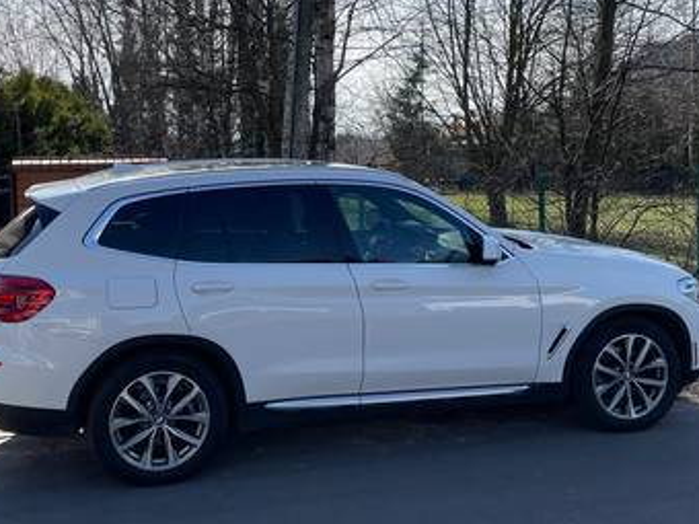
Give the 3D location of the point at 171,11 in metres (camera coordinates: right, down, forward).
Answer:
(-2.48, -3.50, 13.63)

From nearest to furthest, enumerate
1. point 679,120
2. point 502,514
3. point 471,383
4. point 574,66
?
point 502,514 → point 471,383 → point 574,66 → point 679,120

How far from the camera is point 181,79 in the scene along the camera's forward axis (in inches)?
538

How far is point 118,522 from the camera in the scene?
4812 millimetres

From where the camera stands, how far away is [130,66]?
18.2 meters

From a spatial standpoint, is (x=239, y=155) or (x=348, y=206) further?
(x=239, y=155)

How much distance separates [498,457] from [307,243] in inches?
65.0

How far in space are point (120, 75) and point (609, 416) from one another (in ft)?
52.6

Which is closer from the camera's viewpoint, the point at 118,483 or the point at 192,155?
the point at 118,483

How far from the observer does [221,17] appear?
44.5 ft

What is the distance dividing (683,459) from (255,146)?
29.5 feet

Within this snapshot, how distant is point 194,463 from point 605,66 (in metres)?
9.63

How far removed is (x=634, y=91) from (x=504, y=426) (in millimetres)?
8634

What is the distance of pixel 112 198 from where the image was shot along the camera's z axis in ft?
17.3

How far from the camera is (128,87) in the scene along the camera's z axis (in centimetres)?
1874

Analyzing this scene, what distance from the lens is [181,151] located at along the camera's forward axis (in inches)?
630

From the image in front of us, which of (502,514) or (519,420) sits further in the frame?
(519,420)

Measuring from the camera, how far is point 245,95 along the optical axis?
44.0 feet

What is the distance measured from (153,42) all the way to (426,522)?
1305 cm

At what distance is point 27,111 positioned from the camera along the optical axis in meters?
15.5

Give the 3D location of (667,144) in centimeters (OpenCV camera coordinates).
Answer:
(462, -171, 1452)

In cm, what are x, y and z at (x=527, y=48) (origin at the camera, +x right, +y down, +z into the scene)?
(265, -319, 1472)

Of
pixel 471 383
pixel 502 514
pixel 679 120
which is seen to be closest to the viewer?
pixel 502 514
